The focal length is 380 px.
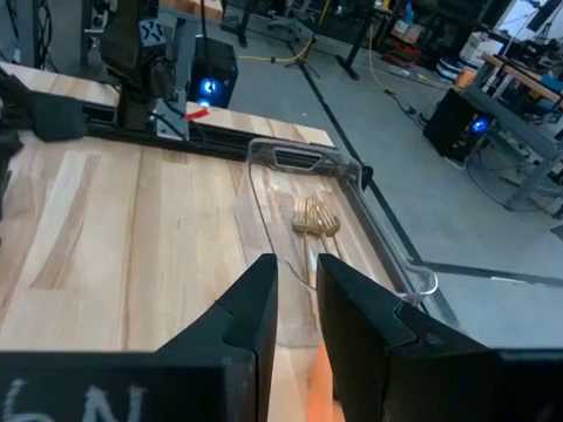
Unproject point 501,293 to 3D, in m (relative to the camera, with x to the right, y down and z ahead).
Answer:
(1.204, 0.452, 2.114)

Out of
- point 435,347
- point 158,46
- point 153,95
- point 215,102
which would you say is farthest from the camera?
point 215,102

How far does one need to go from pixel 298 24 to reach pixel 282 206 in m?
4.657

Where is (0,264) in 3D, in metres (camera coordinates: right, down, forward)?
(-0.275, 0.052, 0.361)

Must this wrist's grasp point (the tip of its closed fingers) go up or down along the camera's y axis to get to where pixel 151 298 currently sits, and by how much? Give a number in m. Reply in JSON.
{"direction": "down", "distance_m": 0.073}

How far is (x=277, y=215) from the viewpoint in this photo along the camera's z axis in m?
0.571

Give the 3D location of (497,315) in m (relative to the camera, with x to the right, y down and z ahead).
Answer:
(1.100, 0.534, 1.964)

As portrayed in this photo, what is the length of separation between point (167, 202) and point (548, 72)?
11.693 ft

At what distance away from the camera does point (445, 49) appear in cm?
475.2

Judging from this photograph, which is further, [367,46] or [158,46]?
[367,46]

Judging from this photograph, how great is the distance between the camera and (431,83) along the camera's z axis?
4836 mm

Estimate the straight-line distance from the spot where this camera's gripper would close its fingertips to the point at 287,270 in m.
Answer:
0.384

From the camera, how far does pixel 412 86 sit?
15.243 feet

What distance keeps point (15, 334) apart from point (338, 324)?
342 millimetres

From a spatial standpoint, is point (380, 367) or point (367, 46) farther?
point (367, 46)

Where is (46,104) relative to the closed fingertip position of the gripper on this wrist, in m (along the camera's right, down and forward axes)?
(-0.217, -0.112, 0.220)

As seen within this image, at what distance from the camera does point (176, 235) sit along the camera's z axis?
1.544 ft

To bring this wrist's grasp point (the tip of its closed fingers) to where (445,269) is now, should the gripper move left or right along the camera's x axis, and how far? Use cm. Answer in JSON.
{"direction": "right", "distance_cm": 88.9}

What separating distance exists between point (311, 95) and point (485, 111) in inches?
56.77

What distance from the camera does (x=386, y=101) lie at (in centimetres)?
407.9

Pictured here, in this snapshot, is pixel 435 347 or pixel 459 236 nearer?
pixel 435 347

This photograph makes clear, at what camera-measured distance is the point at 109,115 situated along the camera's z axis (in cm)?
60.4

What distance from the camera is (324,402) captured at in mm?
355

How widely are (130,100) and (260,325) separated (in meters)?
0.565

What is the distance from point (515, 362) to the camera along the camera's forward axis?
38 mm

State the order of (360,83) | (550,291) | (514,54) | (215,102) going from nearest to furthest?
(215,102), (550,291), (514,54), (360,83)

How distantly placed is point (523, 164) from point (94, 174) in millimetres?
3704
